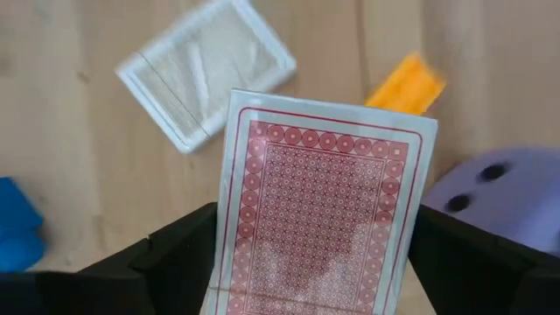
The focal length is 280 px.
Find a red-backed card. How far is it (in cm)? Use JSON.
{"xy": [324, 210], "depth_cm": 9.1}
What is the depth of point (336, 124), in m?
0.088
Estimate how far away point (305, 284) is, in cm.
9.4
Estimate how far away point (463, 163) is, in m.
0.193
